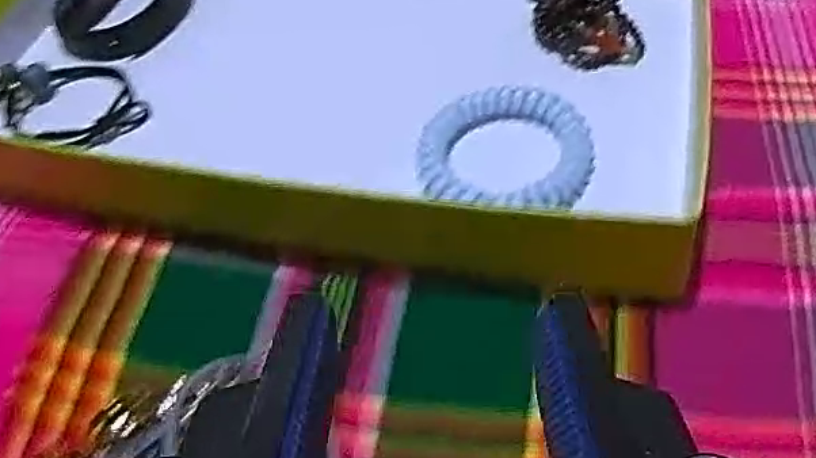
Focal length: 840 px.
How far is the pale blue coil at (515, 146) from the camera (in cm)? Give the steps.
Real span ≈ 5.3 cm
Endpoints: (419, 142), (592, 150)
Apparent span = √((592 - 419)² + (150 - 142)²) = 173 px
Distance from the camera = focal length × real span / apparent span = 840 × 5.3 / 173 = 25.7 cm
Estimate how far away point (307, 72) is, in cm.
30.2
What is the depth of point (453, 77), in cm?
29.1
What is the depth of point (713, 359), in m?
0.200
